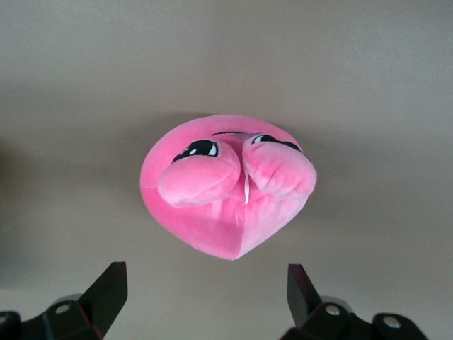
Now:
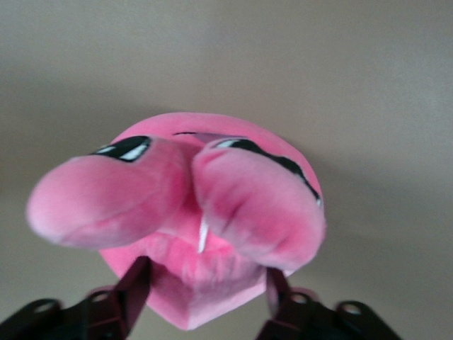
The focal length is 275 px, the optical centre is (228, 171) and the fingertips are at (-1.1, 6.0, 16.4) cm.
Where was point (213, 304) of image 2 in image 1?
[255, 235]
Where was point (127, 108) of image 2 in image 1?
[154, 116]
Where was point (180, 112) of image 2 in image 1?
[205, 117]
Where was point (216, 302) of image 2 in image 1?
[257, 234]
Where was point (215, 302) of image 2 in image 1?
[257, 234]
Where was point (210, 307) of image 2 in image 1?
[253, 237]
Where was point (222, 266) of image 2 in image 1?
[259, 210]
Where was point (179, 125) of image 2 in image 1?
[213, 128]
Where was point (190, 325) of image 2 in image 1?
[240, 252]
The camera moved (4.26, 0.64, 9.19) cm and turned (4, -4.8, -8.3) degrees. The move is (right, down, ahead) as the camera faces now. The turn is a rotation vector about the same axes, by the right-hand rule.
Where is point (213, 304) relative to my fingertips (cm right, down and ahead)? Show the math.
Match in image 1: (255, 235)
Lens distortion: small
Corrected for the turn = (255, 235) rotated by (-4, 4.8, 8.3) degrees = (268, 261)
Disparity in x = 268 - 213 = 55 px
Pixels from centre = 268 - 228 = 40 px
Depth = (focal length * move right - pixels from centre * move ahead) / disparity = (275 * 4.26 - 40 * 9.19) / 55 = (1171.5 - 367.6) / 55 = 803.9 / 55 = 14.6 cm
Right of the camera = (x - centre x) * depth / focal length = (213 - 228) * 14.6 / 275 = -0.8 cm
Down from the camera = (y - centre y) * depth / focal length = (304 - 171) * 14.6 / 275 = 7.1 cm
Offset = (right, down, depth) - fingertips = (-0.8, 7.1, 14.6) - (-1.1, 6.0, 16.4) = (0.3, 1.1, -1.8) cm
Between the fingers? yes
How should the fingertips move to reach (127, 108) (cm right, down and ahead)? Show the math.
Match in image 1: (154, 116)
Lens distortion: small
Corrected for the turn = (154, 116) rotated by (-4, 4.8, 8.3) degrees = (186, 128)
Disparity in x = 186 - 127 = 59 px
Pixels from centre = 186 - 228 = -42 px
Depth = (focal length * move right - pixels from centre * move ahead) / disparity = (275 * 4.26 - (-42) * 9.19) / 59 = (1171.5 - (-385.98)) / 59 = 1557.48 / 59 = 26.4 cm
Right of the camera = (x - centre x) * depth / focal length = (127 - 228) * 26.4 / 275 = -9.7 cm
Down from the camera = (y - centre y) * depth / focal length = (108 - 171) * 26.4 / 275 = -6.0 cm
Offset = (right, down, depth) - fingertips = (-9.7, -6.0, 26.4) - (-1.1, 6.0, 16.4) = (-8.6, -12.0, 10.0) cm
Between the fingers? no
